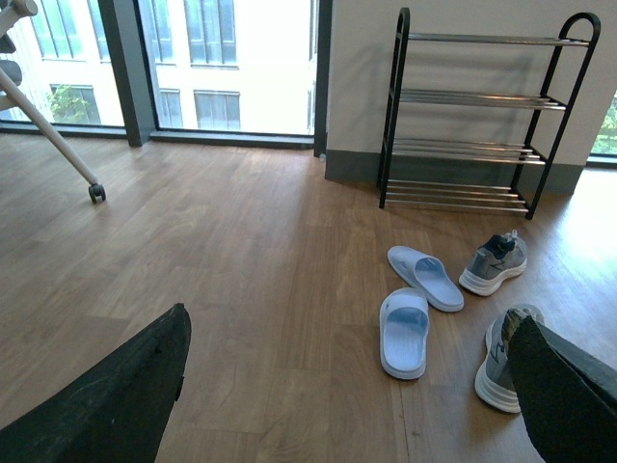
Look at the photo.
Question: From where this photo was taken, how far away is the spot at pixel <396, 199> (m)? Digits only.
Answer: 1.329

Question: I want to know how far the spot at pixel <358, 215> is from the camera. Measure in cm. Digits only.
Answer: 123.9

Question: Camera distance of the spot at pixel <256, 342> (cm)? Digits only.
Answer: 77.6

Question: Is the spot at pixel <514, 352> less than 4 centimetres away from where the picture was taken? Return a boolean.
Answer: False

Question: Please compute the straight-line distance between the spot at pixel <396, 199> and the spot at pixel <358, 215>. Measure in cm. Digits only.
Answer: 18.2

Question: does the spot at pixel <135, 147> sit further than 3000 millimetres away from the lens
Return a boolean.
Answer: False

